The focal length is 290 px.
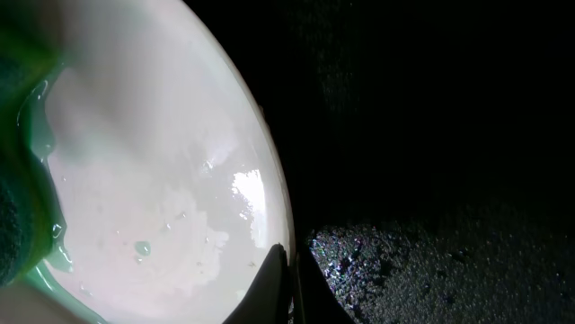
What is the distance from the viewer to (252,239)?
0.107 m

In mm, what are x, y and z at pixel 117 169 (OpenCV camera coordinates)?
(-69, 4, 120)

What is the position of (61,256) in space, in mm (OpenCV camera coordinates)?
(-110, 47, 142)

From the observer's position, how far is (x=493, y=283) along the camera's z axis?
9.5 centimetres

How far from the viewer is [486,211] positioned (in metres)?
0.090

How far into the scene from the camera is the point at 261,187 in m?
0.101

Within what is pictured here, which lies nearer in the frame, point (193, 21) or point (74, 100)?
point (193, 21)

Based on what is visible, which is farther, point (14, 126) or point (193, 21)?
point (14, 126)

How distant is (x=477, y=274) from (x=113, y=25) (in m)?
0.150

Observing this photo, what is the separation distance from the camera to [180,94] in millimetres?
102

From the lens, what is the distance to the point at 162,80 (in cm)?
10.2

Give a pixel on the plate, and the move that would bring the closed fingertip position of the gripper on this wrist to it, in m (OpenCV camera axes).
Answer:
(154, 171), offset (-0.051, -0.031, 0.019)

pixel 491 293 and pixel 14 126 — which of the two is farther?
pixel 14 126

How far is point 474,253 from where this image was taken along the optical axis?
0.095m

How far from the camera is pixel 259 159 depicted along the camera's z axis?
0.099 meters

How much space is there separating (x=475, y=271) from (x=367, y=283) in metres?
0.036

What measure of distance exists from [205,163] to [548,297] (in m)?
0.121

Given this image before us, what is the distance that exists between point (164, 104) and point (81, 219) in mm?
74
